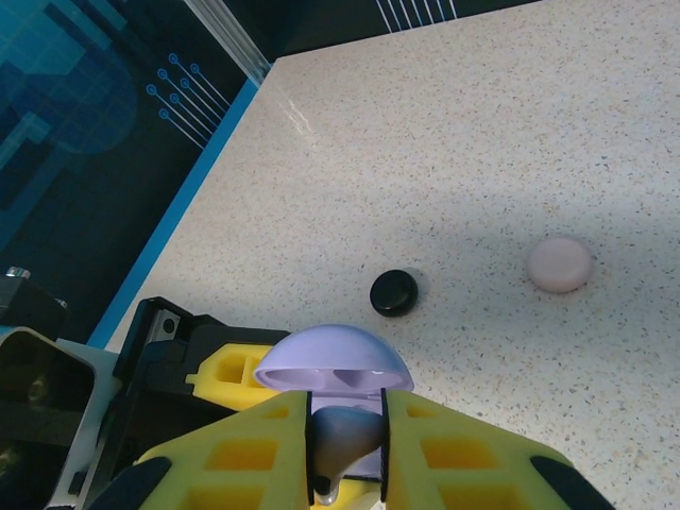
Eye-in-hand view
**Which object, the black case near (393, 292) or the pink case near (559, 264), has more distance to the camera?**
black case

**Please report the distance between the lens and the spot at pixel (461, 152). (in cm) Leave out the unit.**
47.3

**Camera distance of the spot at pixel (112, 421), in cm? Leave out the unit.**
14.9

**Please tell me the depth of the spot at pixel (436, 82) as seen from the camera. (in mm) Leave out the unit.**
553

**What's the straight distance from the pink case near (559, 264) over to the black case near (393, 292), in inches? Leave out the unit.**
5.8

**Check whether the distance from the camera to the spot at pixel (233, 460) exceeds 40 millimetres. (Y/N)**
Y

